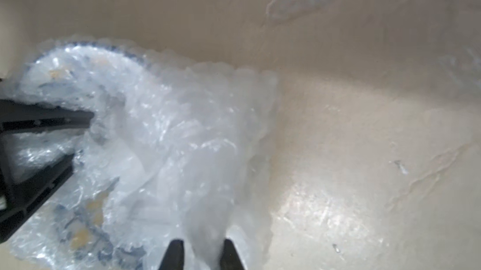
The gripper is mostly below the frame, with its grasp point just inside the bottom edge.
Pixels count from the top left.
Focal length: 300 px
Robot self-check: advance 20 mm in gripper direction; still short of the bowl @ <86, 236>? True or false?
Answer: True
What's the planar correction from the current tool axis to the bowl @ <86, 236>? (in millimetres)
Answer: 60 mm left, 43 mm down
